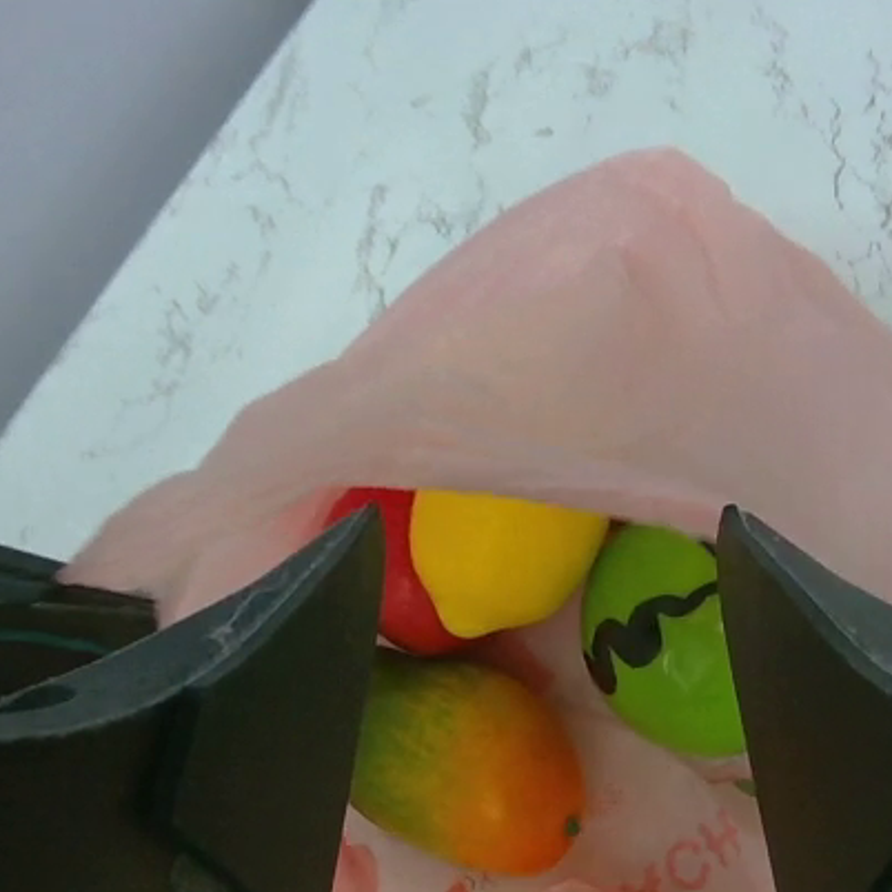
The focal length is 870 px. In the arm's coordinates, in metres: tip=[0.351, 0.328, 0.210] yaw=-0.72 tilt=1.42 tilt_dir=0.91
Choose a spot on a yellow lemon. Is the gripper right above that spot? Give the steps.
Yellow lemon: pixel (498, 560)
Spot straight below the gripper: (716, 690)
Offset right in the picture ≈ -0.057 m
Offset up in the picture ≈ 0.039 m
Picture right, in the arm's axes = (cos(yaw), sin(yaw)) = (cos(-0.72), sin(-0.72)) = (0.752, -0.659)
Picture up, in the arm's axes = (-sin(yaw), cos(yaw)) = (0.659, 0.752)
Move = offset right * picture right + offset up * picture up = -0.057 * (0.752, -0.659) + 0.039 * (0.659, 0.752) = (-0.017, 0.067) m
Goal = tip + move = (0.351, 0.328) + (-0.017, 0.067) = (0.334, 0.395) m
Length of the move = sqrt((-0.017)^2 + 0.067^2) = 0.069 m
Lined up (within 0.02 m)? 0.069 >= 0.02, so no
